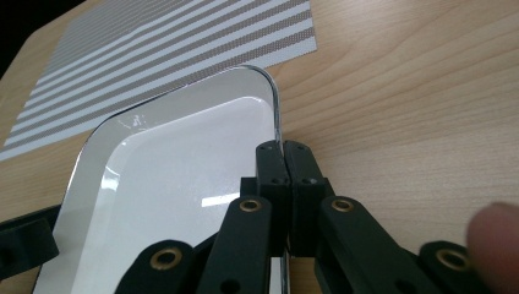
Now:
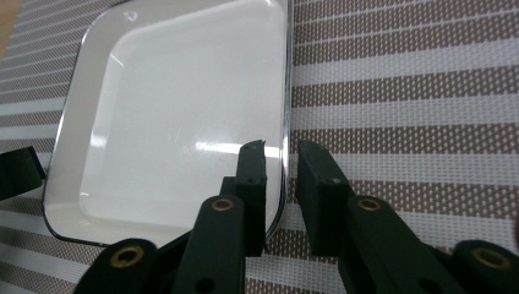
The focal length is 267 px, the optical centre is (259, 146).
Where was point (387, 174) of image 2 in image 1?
[212, 18]
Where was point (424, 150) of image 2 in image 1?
[224, 7]
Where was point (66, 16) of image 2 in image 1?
[89, 27]
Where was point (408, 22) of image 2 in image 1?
out of view
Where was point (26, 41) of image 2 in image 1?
[64, 45]
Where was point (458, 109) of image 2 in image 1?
out of view
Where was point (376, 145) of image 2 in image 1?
[210, 13]
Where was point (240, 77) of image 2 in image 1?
[167, 14]
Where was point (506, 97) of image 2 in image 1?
out of view
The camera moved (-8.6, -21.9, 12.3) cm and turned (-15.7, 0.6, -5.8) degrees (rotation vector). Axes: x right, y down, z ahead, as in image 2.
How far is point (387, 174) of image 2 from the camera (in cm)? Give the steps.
Same point in image 1: (212, 18)
Lens distortion: small
With the camera's turn undone = (212, 18) rotated by (15.7, -0.6, 5.8) degrees = (219, -95)
Shift in y = -95 - 174 = -269 px
Pixels from centre = -95 - 146 = -241 px
Depth = (focal length * move down - pixels from centre * move ahead) / shift = (267 * (-21.9) - (-241) * 12.3) / (-269) = (-5847.3 - (-2964.3)) / (-269) = -2883 / (-269) = 10.7 cm
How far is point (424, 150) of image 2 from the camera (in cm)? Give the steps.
Same point in image 1: (224, 7)
Lens distortion: small
With the camera's turn undone = (224, 7) rotated by (15.7, -0.6, 5.8) degrees = (235, -109)
Shift in y = -109 - 150 = -259 px
Pixels from centre = -109 - 146 = -255 px
Depth = (focal length * move down - pixels from centre * move ahead) / shift = (267 * (-21.9) - (-255) * 12.3) / (-259) = (-5847.3 - (-3136.5)) / (-259) = -2710.8 / (-259) = 10.5 cm
